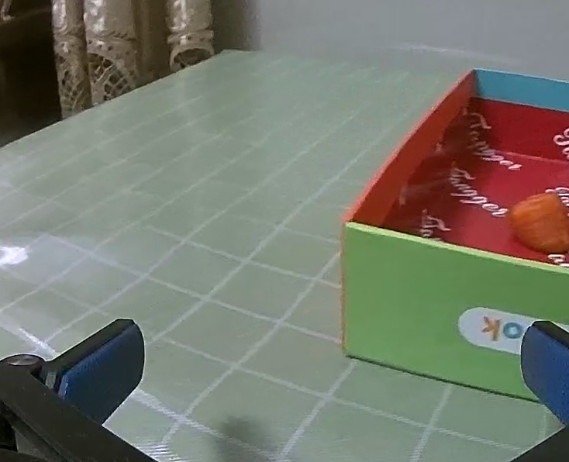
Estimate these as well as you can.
Along the camera's viewing axis, pixel (447, 29) is 59.3 cm out.
The distance between the lens and pixel (568, 7) is 51.3 cm.
In this image, the depth of pixel (443, 44) is roughly 60.3 cm.
In camera coordinates, pixel (521, 443) has a depth of 16.6 cm.
From where the picture was taken, pixel (280, 32) is about 70.5 cm away.
